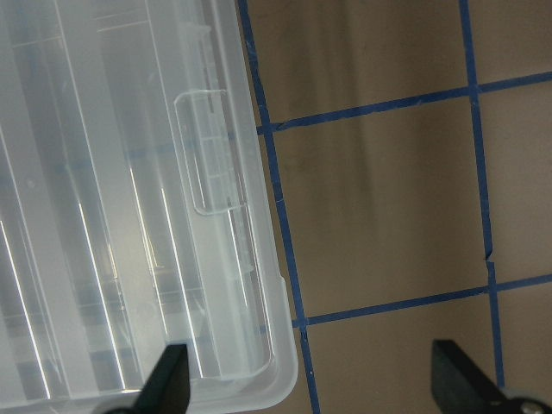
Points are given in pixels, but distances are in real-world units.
* **measured distance pixel (535, 310) to pixel (469, 366):** 0.465 m.
* **pixel (358, 387) camera range:** 0.516 m.
* **camera-to-pixel (519, 228) distance:** 0.481 m.
* **pixel (469, 366) observed depth:** 0.123 m.
* **pixel (535, 310) depth estimate:** 0.499 m.
* **pixel (527, 190) z distance from camera:** 0.473 m.
